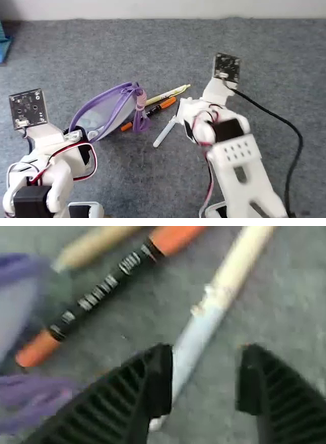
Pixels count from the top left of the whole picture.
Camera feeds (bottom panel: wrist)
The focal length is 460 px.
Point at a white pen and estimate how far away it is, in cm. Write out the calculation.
Position in the image: (233, 270)
Edge pixels: (211, 279), (238, 295)
Size in pixels = sqrt((238 - 211)^2 + (295 - 279)^2) = 31 px
Real size: about 1.6 cm
Distance = focal length * real size / size in pixels = 460 * 1.6 / 31 = 23.7 cm
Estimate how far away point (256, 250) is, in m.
0.234
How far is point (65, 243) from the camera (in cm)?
27.4
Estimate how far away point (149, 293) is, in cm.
25.5
